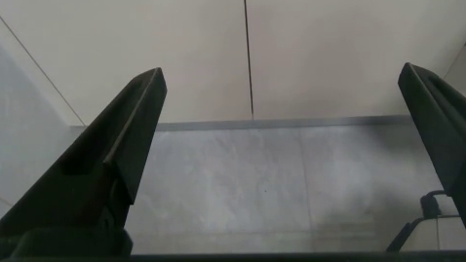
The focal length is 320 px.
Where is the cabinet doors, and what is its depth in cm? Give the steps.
Pixel: (242, 10)
Edges: (2, 18), (244, 18)
Apparent size = 244 - 2 = 242 px
Real size ≈ 36.8 cm
Distance from the camera = focal length × real size / apparent size = 320 × 36.8 / 242 = 48.7 cm
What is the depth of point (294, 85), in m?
0.647
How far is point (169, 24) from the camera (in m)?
0.512
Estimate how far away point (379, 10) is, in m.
0.516
